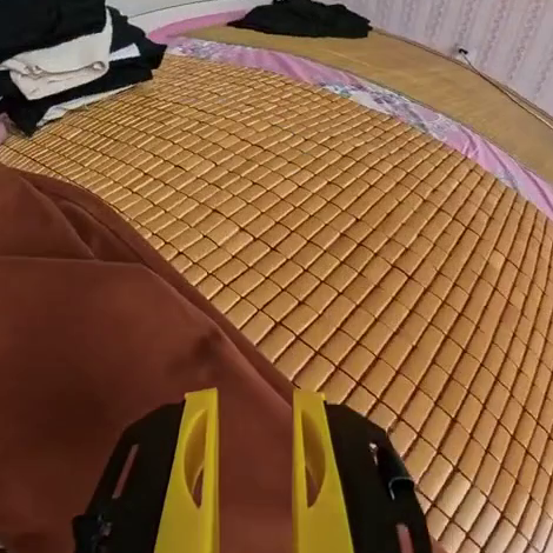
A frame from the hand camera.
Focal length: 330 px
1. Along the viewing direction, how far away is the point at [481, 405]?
13.0 in
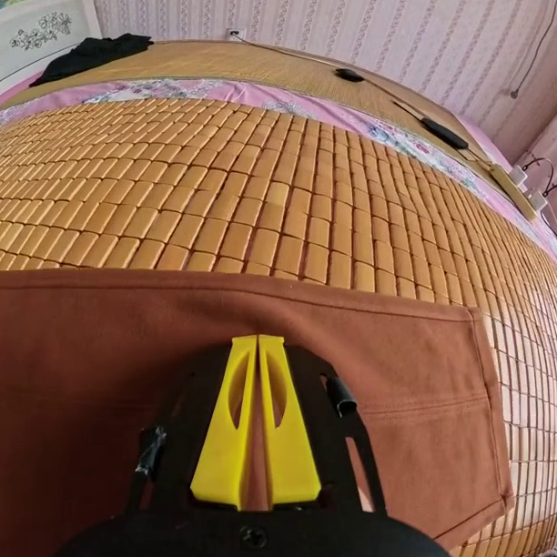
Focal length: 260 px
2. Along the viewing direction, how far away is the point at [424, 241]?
12.9 in
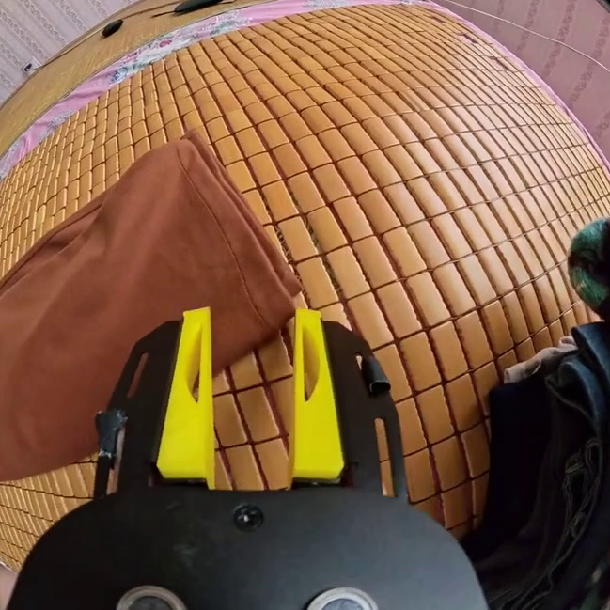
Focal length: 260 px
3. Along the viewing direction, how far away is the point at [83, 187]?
10.7 in
